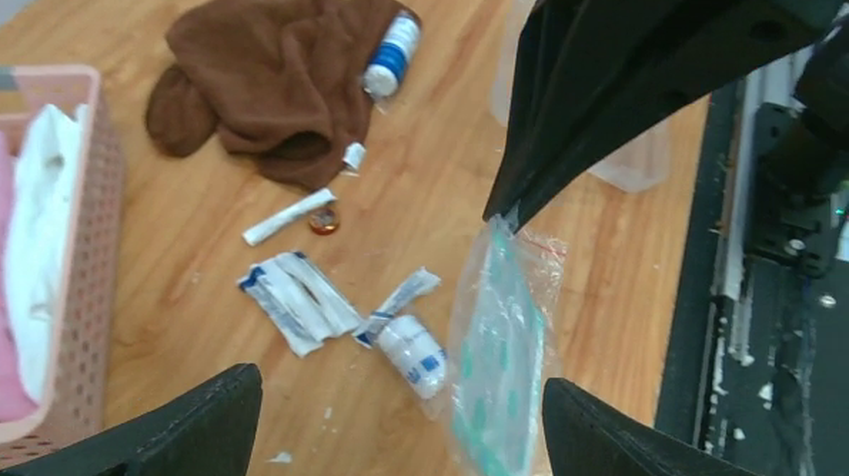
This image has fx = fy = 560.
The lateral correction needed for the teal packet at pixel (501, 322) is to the right.
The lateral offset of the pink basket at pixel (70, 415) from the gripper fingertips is 19.2 centimeters to the left.
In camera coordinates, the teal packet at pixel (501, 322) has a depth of 18.9 centimeters.
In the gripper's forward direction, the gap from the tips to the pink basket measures 7.4 centimeters.
